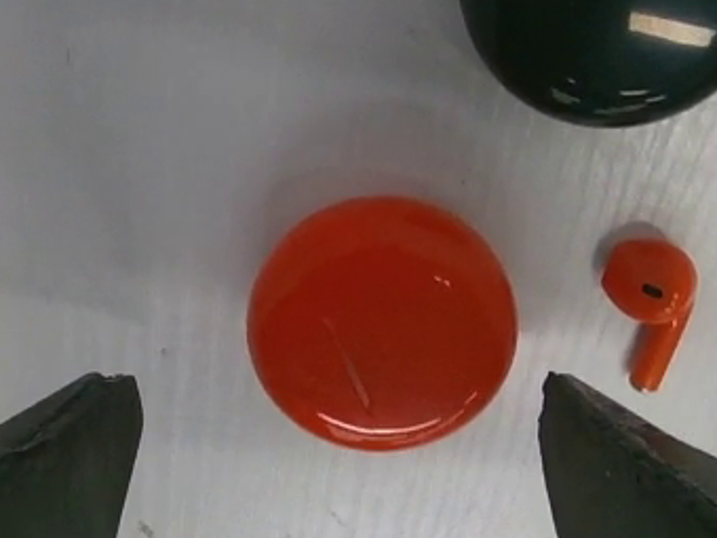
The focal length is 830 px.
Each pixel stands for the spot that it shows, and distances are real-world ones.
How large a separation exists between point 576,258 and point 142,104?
3.35 inches

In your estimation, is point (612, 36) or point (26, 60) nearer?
point (612, 36)

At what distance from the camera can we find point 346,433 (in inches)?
6.03

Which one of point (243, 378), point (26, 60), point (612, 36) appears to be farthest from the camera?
point (243, 378)

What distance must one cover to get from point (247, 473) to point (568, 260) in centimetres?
8.2

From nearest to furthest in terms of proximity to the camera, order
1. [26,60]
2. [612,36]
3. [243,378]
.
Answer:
1. [612,36]
2. [26,60]
3. [243,378]

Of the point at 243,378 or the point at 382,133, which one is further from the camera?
the point at 243,378

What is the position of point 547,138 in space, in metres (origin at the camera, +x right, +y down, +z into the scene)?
(0.033, -0.023, 0.149)

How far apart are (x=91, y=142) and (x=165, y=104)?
0.016 metres

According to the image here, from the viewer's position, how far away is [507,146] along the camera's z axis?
149 millimetres

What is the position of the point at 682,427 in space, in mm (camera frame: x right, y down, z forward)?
(67, 33, 172)

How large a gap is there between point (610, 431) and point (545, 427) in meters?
0.033

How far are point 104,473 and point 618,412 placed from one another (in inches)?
3.15

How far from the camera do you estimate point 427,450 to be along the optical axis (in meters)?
0.176

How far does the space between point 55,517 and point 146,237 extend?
63 mm

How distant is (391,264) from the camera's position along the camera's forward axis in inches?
5.49

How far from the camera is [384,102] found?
0.147 metres

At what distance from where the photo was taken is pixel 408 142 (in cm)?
14.9

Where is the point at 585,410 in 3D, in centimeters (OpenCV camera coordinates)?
(3.3, 2.1, 12.2)

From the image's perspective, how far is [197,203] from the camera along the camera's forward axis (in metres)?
0.155

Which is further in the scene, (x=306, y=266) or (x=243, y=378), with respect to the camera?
(x=243, y=378)

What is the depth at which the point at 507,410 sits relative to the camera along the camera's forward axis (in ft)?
0.562

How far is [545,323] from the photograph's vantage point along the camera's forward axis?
16.3 centimetres
